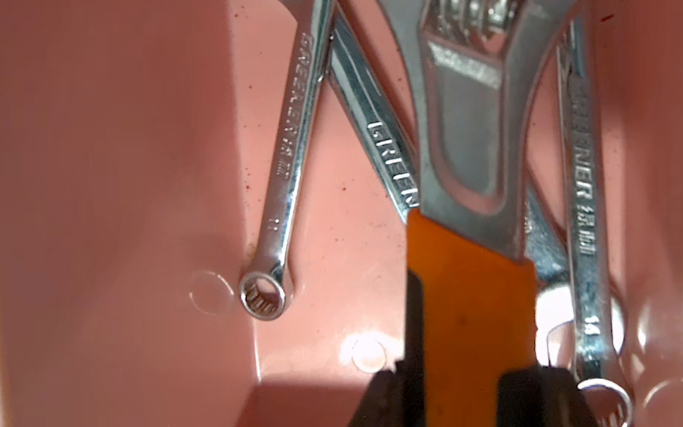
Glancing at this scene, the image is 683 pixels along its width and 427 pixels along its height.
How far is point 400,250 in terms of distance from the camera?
0.19m

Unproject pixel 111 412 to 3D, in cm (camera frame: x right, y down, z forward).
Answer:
(-5.5, 4.5, 15.9)

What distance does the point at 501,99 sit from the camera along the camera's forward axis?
3.27 inches

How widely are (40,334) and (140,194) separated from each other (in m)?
0.04

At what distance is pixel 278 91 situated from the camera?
7.41 inches

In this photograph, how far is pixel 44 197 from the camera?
0.14 m

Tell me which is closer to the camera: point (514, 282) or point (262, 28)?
point (514, 282)

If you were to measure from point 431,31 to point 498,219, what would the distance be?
0.03 m

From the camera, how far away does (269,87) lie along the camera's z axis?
0.19m

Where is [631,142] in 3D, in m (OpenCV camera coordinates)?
(0.093, -0.020, 0.146)

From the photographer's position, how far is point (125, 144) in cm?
15.7

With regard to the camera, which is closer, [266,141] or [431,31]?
[431,31]

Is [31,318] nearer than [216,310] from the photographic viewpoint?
Yes

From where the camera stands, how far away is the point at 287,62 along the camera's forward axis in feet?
0.60

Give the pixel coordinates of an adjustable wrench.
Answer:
[471, 46]

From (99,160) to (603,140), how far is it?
0.480 ft

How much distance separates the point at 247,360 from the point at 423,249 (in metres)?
0.14

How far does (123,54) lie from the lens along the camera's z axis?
0.502 feet
